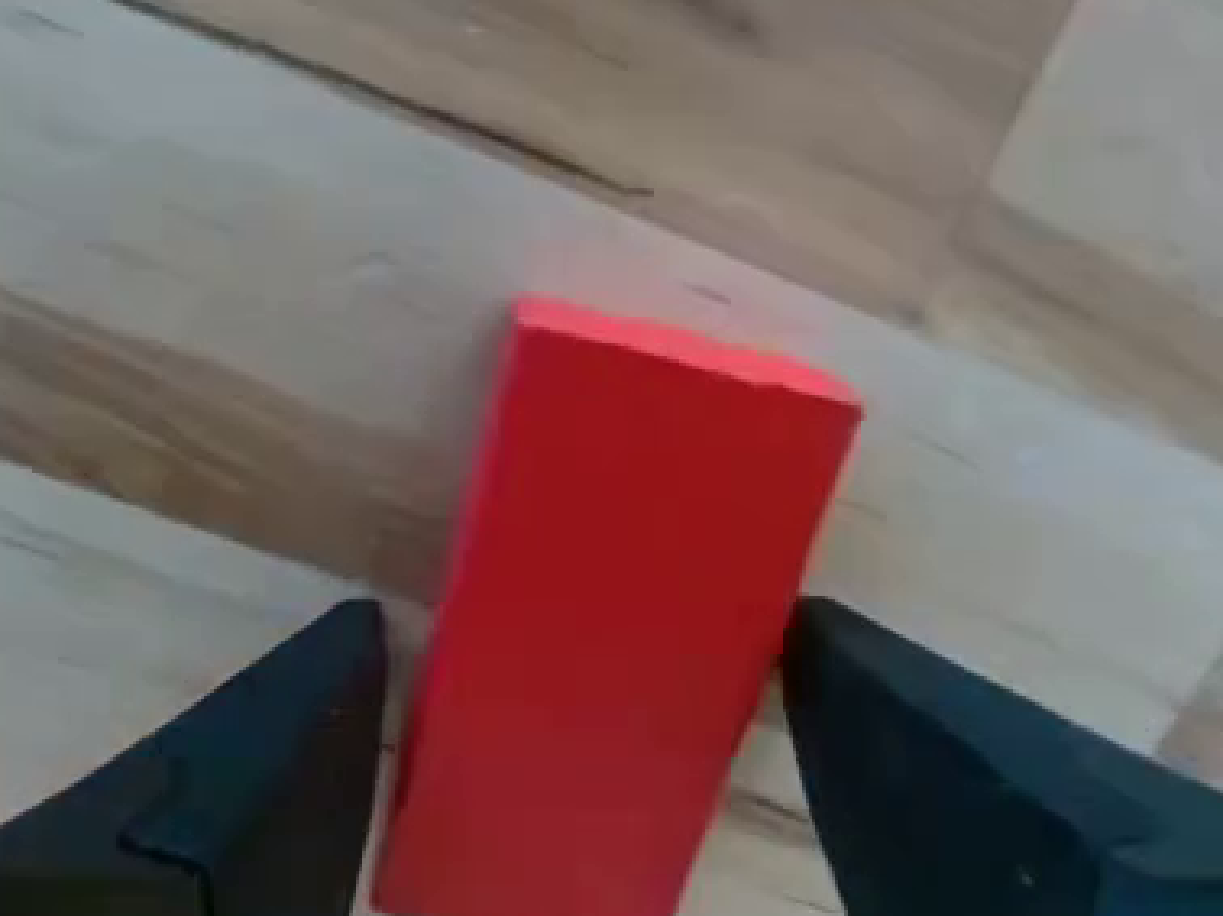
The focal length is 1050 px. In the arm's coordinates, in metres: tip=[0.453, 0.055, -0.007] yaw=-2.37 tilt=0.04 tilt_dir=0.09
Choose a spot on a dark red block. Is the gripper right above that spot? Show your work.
Dark red block: at (632, 629)
Spot straight below the gripper: (595, 640)
Gap right in the picture ≈ 0.001 m
Gap up in the picture ≈ 0.011 m
Picture right, in the arm's axes = (cos(yaw), sin(yaw)) = (cos(-2.37), sin(-2.37)) = (-0.717, -0.697)
Picture up, in the arm's axes = (-sin(yaw), cos(yaw)) = (0.697, -0.717)
Move = gap right × picture right + gap up × picture up = 0.001 × (-0.717, -0.697) + 0.011 × (0.697, -0.717) = (0.007, -0.009) m
New position = tip + move = (0.453, 0.055) + (0.007, -0.009) = (0.460, 0.046) m
Distance to move = √(0.007² + (-0.009)²) = 0.011 m
Lined up (within 0.02 m)? 0.011 < 0.02, so yes
